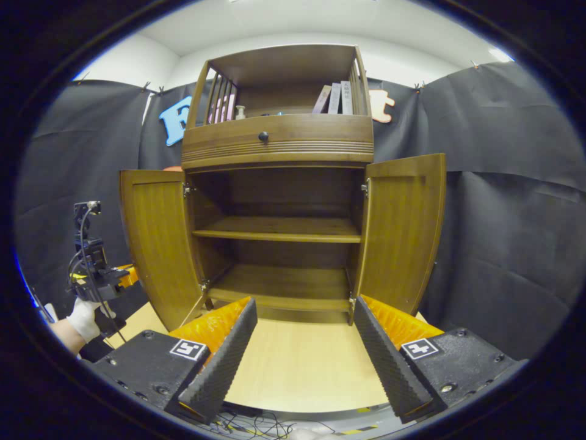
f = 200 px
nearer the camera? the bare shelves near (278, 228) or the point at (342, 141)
It looks like the point at (342, 141) is nearer.
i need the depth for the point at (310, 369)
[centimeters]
39.0 cm.
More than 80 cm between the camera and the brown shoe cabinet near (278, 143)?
No
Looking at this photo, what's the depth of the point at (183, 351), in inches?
Roughly 2.4 in.
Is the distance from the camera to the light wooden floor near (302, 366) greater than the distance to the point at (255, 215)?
No
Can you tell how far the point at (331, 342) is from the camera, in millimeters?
The camera is 500 mm from the point at (331, 342).
